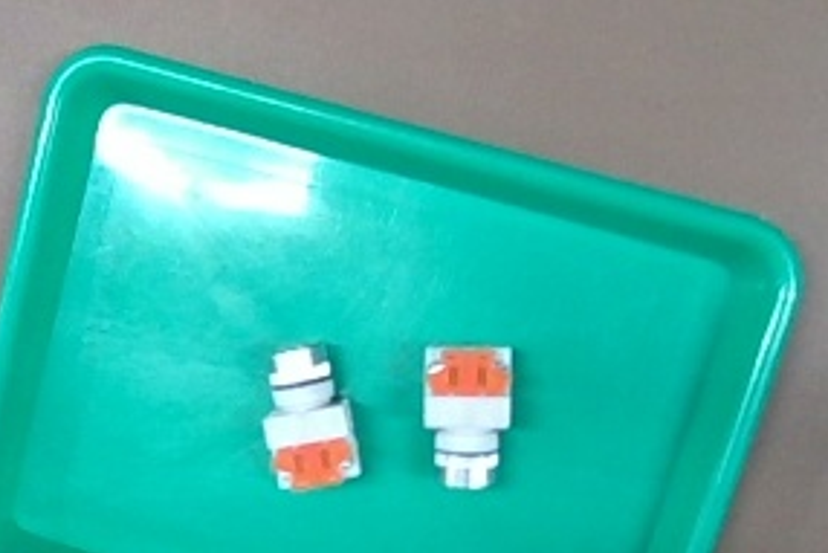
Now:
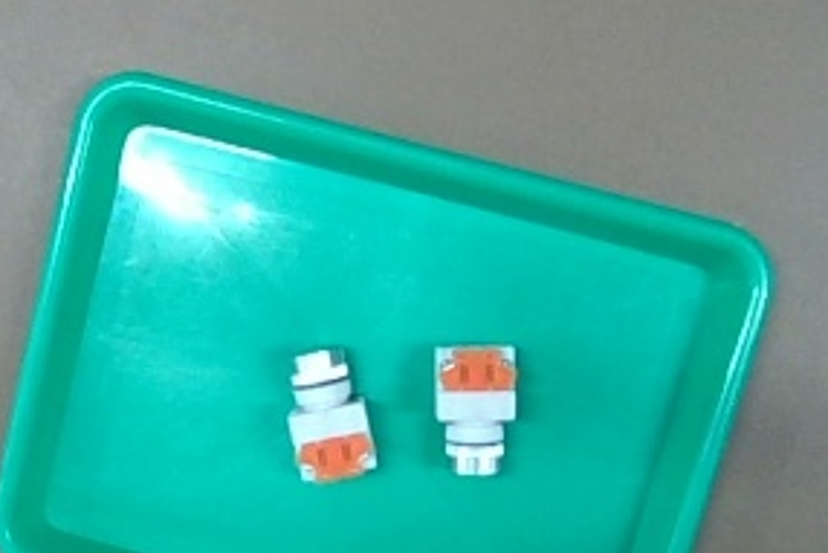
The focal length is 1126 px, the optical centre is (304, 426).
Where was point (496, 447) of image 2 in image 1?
[490, 457]
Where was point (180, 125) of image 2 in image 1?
[158, 104]
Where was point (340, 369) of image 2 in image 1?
[321, 368]
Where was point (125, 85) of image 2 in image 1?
[97, 59]
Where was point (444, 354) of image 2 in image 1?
[433, 355]
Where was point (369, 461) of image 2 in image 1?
[350, 469]
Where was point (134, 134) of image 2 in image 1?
[110, 113]
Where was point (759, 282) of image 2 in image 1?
[787, 282]
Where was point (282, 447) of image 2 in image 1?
[259, 451]
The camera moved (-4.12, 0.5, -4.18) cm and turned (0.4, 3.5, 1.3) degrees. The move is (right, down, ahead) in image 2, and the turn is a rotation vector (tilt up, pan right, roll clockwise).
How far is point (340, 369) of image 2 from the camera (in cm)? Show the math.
In image 1: (321, 368)
Lens distortion: small
With the camera's turn undone = (321, 368) rotated by (-0.4, -3.5, -1.3) degrees = (251, 376)
Shift in x = 251 - 340 = -89 px
Pixels from centre = 251 - 304 = -53 px
Depth = (focal length · move right - pixels from centre · move ahead) / shift = (1126 · (-4.12) - (-53) · (-4.18)) / (-89) = (-4639.12 - 221.54) / (-89) = -4860.66 / (-89) = 54.6 cm
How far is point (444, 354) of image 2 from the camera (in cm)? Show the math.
In image 1: (433, 355)
Lens distortion: small
With the camera's turn undone = (433, 355) rotated by (-0.4, -3.5, -1.3) degrees = (362, 361)
Shift in x = 362 - 444 = -82 px
Pixels from centre = 362 - 304 = 58 px
Depth = (focal length · move right - pixels from centre · move ahead) / shift = (1126 · (-4.12) - 58 · (-4.18)) / (-82) = (-4639.12 - (-242.44)) / (-82) = -4396.68 / (-82) = 53.6 cm
